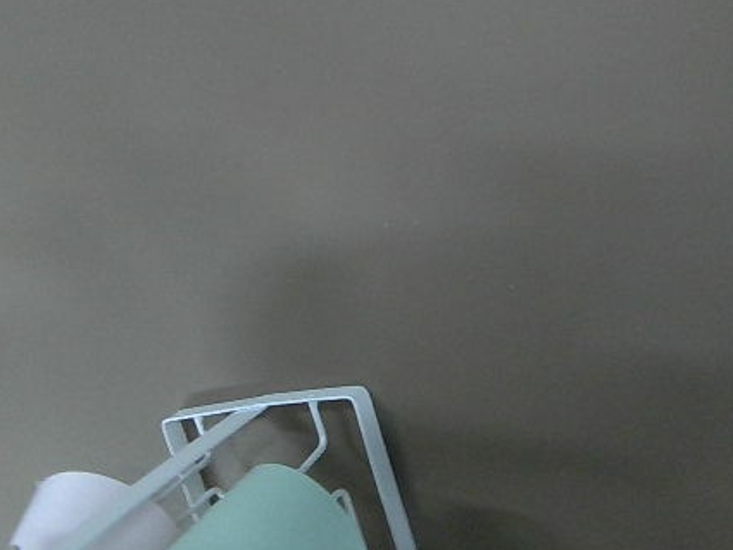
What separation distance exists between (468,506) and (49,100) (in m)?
0.319

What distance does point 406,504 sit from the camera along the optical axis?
0.416 meters

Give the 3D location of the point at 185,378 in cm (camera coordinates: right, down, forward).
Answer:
(-10.3, 5.9, 46.3)

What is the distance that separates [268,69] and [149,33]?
0.243 feet

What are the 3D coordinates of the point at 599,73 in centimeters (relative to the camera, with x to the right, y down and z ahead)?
(9.4, -8.2, 32.0)

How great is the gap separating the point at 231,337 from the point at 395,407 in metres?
0.100

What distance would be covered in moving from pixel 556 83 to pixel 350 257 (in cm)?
12.9

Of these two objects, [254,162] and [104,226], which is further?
[104,226]

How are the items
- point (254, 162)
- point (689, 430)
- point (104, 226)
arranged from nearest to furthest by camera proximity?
point (689, 430) → point (254, 162) → point (104, 226)

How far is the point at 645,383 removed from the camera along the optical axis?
344 millimetres

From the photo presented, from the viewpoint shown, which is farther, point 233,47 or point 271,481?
point 233,47

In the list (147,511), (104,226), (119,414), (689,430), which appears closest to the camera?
(689,430)

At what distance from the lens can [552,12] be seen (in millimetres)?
322

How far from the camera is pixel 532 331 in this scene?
1.186 ft

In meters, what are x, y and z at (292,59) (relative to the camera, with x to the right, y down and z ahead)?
(-0.035, -0.103, 0.380)

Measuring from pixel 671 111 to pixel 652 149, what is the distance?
0.054ft

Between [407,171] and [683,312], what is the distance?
13.4cm

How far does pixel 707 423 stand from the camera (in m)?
0.337

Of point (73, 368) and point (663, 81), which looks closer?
point (663, 81)

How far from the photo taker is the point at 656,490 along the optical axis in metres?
0.355

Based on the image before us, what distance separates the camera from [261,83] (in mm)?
391

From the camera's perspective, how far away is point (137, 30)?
41.6cm

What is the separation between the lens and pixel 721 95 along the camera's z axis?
0.302 meters
